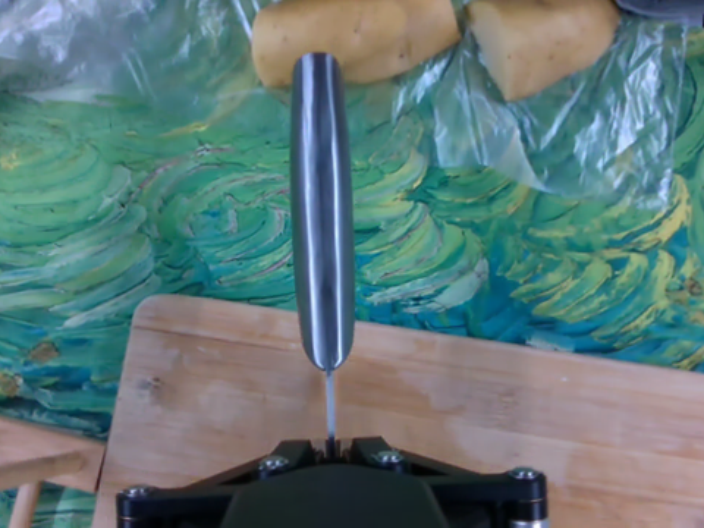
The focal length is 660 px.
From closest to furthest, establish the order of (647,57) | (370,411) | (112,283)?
(370,411), (112,283), (647,57)

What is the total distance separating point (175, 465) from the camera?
0.958 ft

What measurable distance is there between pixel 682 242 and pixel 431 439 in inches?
6.33

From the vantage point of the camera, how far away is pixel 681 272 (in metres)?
0.33

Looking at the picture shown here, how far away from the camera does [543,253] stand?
32.8cm

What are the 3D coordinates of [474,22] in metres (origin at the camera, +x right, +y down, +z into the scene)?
(0.062, -0.122, 0.340)

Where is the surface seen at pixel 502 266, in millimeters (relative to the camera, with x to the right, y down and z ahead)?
(74, 1, 326)

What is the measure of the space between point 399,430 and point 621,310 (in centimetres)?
12.4

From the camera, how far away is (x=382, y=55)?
1.085ft

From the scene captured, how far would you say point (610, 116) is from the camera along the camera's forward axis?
343mm

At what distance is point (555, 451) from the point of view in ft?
0.97

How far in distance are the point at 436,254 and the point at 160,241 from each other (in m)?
0.14

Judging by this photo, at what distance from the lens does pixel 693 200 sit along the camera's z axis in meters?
0.34

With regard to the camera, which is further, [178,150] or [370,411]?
[178,150]

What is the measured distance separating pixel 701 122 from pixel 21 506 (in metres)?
0.38

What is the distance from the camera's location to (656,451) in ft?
0.98

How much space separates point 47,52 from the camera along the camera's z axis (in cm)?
31.2

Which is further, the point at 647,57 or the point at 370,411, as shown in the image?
the point at 647,57

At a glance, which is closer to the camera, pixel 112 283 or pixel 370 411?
pixel 370 411

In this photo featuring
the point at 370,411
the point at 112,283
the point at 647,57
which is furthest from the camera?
the point at 647,57

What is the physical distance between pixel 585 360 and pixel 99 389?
226 mm

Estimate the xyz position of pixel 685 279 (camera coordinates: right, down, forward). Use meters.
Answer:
(0.164, 0.008, 0.331)

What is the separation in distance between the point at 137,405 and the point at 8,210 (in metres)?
0.12
